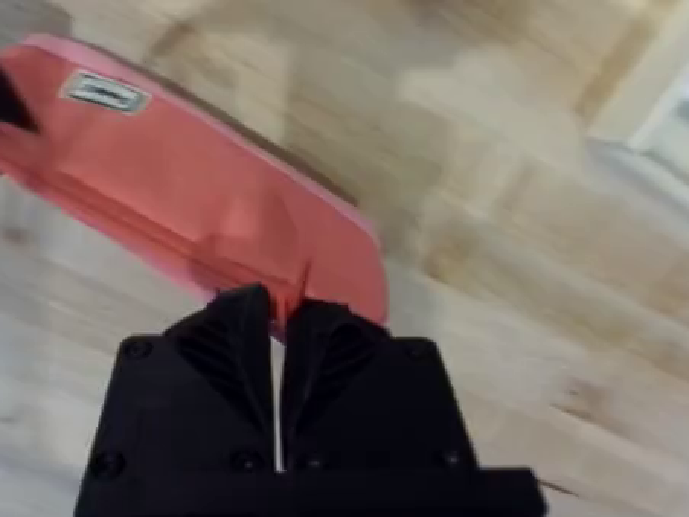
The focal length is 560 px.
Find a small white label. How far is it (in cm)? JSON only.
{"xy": [93, 89], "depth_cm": 25.7}
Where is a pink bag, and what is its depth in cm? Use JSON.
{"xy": [137, 162], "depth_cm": 23.6}
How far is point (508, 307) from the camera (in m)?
0.362
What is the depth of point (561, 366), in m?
0.379
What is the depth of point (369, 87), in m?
0.310
